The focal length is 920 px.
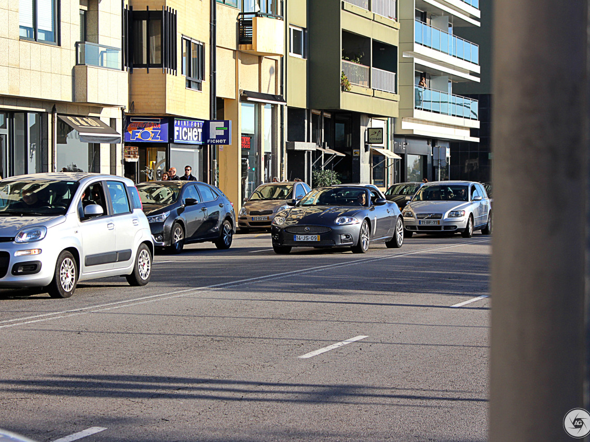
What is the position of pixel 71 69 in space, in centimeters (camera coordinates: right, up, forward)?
(-664, 453, 2733)

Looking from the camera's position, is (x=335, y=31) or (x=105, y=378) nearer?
(x=105, y=378)

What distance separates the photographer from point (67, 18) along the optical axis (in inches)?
1070

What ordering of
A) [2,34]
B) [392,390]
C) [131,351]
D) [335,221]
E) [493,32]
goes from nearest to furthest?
[493,32] → [392,390] → [131,351] → [335,221] → [2,34]

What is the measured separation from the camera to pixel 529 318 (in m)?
2.32

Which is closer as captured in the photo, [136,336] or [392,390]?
[392,390]

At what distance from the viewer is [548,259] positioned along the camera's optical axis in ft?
7.50

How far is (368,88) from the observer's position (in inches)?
1797

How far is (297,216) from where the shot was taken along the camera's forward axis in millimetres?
19345

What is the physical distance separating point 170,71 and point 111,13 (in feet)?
10.5

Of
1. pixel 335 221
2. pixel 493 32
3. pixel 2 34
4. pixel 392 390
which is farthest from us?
pixel 2 34

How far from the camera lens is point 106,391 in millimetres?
6457

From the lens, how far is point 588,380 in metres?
2.30

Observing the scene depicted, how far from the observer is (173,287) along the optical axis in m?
13.2

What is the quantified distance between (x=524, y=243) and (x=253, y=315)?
8.08 metres

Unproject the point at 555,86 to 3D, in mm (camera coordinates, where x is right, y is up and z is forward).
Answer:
(652, 338, 2282)

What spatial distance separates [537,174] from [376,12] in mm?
45559

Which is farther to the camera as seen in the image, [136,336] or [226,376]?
[136,336]

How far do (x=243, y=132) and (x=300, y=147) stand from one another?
3.71m

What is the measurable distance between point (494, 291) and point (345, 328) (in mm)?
7101

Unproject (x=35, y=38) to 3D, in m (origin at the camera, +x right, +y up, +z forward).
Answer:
(-7.32, 5.17, 25.93)

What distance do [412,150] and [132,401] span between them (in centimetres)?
5073

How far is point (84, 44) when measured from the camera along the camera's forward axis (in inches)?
1091
